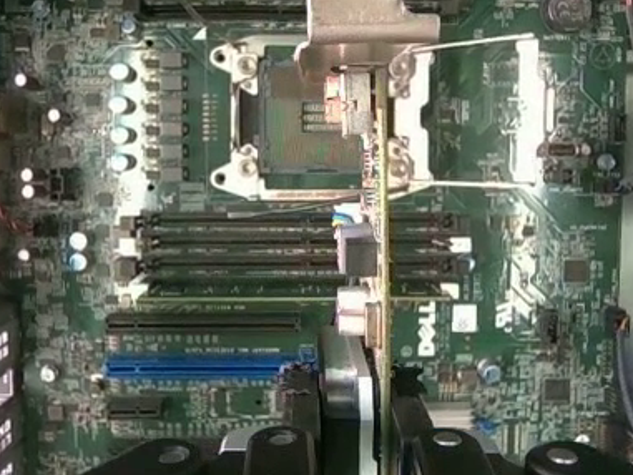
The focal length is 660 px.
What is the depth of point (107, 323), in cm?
30.3
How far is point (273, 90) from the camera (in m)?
0.300
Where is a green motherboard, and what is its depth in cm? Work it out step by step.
Location: (157, 271)
Edge pixels: (10, 206), (615, 193)
Size in pixels = √((615 − 10)² + (206 − 193)²) = 605 px
True size ≈ 28.0 cm
Distance from the camera = focal length × true size ÷ size in pixels = 660 × 28.0 ÷ 605 = 30.5 cm
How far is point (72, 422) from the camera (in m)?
0.310
